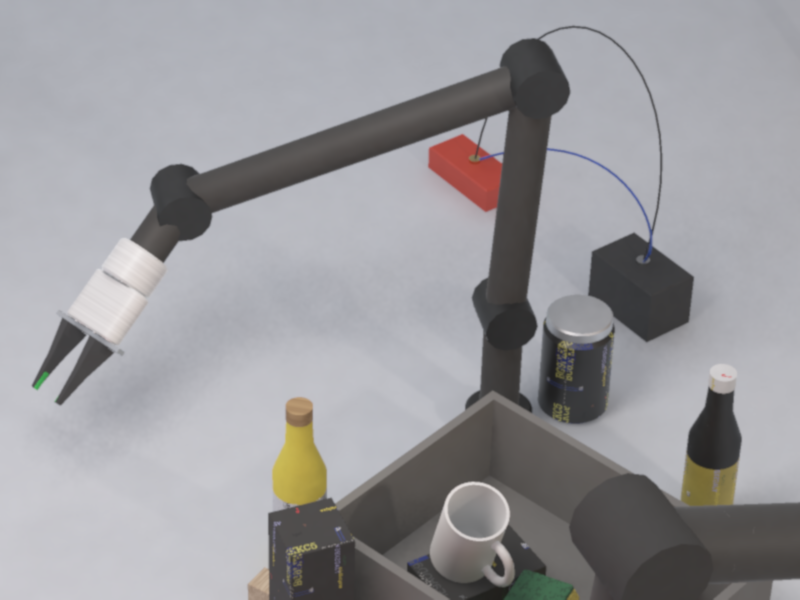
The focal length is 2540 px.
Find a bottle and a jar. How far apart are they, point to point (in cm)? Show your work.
Bottle: pixel (713, 445), depth ≈ 281.0 cm
Jar: pixel (576, 359), depth ≈ 299.1 cm
Difference across the image ≈ 16.6 cm
Depth difference = 299.1 − 281.0 = 18.1 cm
Total distance = √(difference across the image² + depth difference²) = √(16.6² + 18.1²) = 24.6 cm
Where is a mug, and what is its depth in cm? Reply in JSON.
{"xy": [472, 535], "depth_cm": 277.7}
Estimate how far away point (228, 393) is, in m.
3.091
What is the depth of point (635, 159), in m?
3.504
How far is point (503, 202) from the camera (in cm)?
283.0
